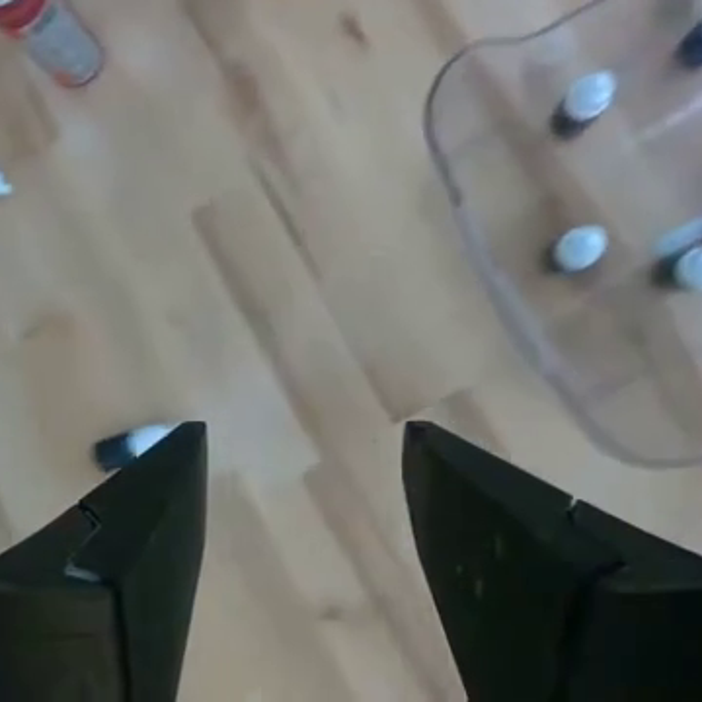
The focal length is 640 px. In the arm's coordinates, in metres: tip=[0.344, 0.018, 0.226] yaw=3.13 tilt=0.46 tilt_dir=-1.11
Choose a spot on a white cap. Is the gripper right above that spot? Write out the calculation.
White cap: pixel (593, 90)
Spot straight below the gripper: (374, 400)
Gap right in the image ≈ 0.100 m
Gap up in the image ≈ 0.142 m
Image right, in the arm's axes = (cos(yaw), sin(yaw)) = (cos(3.13), sin(3.13)) = (-1.000, 0.012)
Image up, in the arm's axes = (-sin(yaw), cos(yaw)) = (-0.012, -1.000)
Move = gap right * image right + gap up * image up = 0.100 * (-1.000, 0.012) + 0.142 * (-0.012, -1.000) = (-0.102, -0.141) m
Goal = tip + move = (0.344, 0.018) + (-0.102, -0.141) = (0.242, -0.123) m
Distance to move = sqrt((-0.102)^2 + (-0.141)^2) = 0.174 m
Lined up (within 0.02 m)? 0.174 >= 0.02, so no
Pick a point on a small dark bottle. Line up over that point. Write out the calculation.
Small dark bottle: pixel (701, 47)
Spot straight below the gripper: (374, 400)
Gap right in the image ≈ 0.159 m
Gap up in the image ≈ 0.174 m
Image right, in the arm's axes = (cos(yaw), sin(yaw)) = (cos(3.13), sin(3.13)) = (-1.000, 0.012)
Image up, in the arm's axes = (-sin(yaw), cos(yaw)) = (-0.012, -1.000)
Move = gap right * image right + gap up * image up = 0.159 * (-1.000, 0.012) + 0.174 * (-0.012, -1.000) = (-0.161, -0.172) m
Goal = tip + move = (0.344, 0.018) + (-0.161, -0.172) = (0.183, -0.154) m
Distance to move = sqrt((-0.161)^2 + (-0.172)^2) = 0.236 m
Lined up before moving (within 0.02 m)? 0.236 >= 0.02, so no
